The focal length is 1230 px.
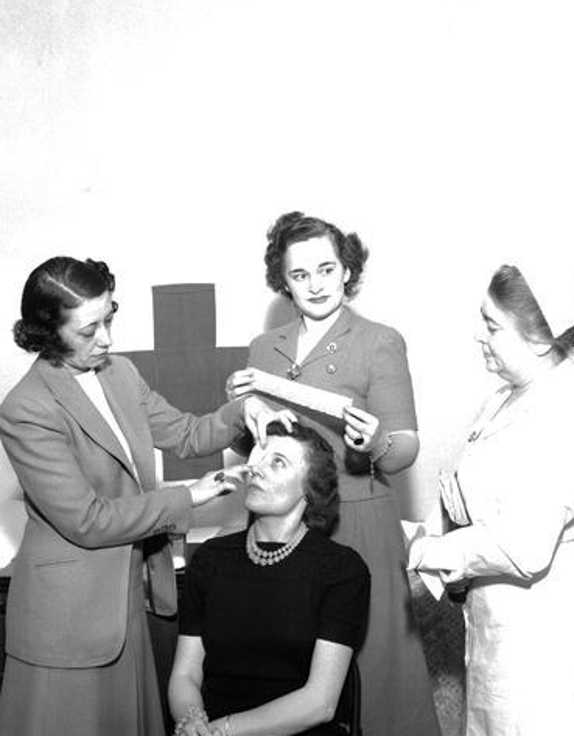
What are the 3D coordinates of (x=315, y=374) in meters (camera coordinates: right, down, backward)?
(0.06, 0.01, -2.64)

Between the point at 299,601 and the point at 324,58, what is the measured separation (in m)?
1.93

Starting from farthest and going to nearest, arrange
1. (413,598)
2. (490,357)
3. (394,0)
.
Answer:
1. (394,0)
2. (413,598)
3. (490,357)

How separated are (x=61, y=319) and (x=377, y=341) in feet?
2.22

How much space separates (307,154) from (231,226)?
12.3 inches

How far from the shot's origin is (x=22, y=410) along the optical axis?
2.32 meters

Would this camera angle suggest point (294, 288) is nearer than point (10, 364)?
Yes

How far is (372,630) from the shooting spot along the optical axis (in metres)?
2.59

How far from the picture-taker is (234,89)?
3.70 m

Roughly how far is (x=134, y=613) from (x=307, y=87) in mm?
1857

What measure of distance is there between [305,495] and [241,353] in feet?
4.48

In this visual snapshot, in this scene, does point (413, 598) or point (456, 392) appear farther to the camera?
point (456, 392)

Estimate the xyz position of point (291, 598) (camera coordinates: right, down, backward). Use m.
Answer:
(0.01, 0.43, -2.32)

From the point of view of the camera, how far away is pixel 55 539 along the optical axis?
7.78ft

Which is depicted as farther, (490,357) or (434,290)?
(434,290)

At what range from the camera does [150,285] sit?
3755 mm

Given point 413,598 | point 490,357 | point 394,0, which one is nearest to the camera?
point 490,357

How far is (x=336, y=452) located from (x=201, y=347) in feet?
3.98

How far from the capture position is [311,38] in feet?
12.1

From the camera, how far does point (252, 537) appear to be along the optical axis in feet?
7.91

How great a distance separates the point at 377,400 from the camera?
259cm

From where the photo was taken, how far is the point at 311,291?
2.63 meters

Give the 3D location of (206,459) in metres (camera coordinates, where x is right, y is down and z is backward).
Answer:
(-0.25, 0.28, -3.76)
